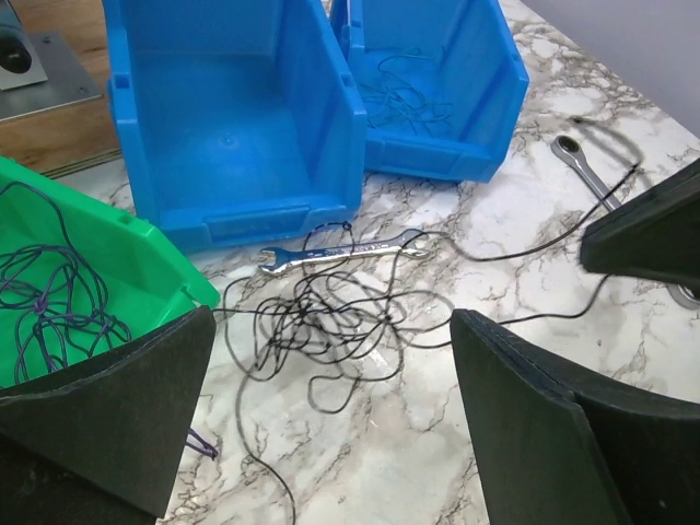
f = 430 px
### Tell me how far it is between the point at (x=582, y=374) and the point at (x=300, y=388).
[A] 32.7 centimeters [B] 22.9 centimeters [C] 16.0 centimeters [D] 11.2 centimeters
[B]

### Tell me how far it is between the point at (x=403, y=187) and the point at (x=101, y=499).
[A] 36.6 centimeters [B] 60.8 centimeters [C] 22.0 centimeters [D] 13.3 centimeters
[A]

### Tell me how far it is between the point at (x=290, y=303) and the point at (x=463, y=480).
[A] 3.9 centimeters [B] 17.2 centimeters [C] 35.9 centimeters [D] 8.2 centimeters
[B]

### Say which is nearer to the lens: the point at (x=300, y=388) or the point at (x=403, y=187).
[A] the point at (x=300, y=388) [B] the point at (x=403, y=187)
[A]

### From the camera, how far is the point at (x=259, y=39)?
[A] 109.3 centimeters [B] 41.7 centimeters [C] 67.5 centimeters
[B]

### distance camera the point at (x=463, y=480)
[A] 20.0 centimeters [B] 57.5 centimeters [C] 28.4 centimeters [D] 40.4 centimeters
[C]

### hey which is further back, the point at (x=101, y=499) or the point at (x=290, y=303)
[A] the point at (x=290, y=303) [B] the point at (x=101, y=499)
[A]

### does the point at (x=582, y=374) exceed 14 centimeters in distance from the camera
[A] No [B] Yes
[A]

